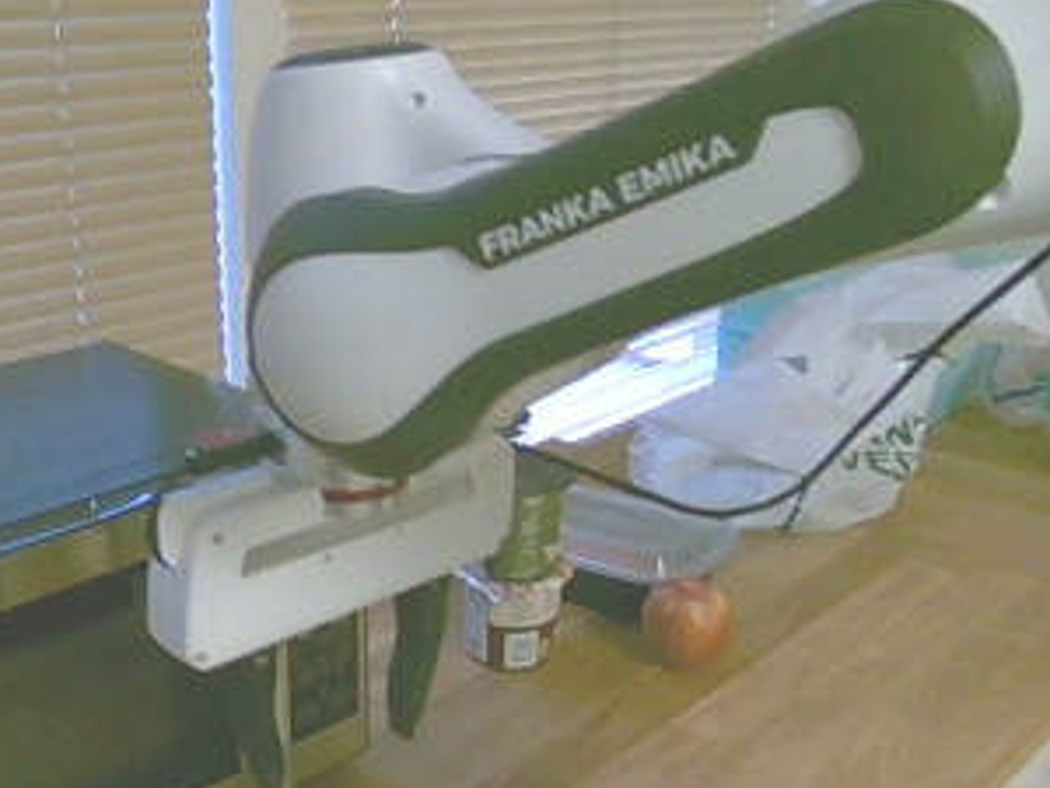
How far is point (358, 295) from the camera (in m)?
0.450
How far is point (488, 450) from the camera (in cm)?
67.1
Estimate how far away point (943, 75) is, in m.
0.353
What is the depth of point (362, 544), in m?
0.653
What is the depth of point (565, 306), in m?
0.420
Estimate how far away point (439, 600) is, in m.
0.715
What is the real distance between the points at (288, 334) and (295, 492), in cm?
15.6
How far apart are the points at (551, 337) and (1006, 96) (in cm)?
13.6
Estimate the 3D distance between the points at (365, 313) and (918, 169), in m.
0.168
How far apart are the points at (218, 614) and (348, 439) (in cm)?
16.3
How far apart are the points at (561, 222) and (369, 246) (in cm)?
6.7
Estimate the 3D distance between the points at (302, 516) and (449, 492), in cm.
9.3
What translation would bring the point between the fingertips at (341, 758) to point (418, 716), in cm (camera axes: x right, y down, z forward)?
4.1, -2.1, 1.1
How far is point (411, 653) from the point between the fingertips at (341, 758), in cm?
6.6
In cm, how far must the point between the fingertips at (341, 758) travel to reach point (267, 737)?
7.0
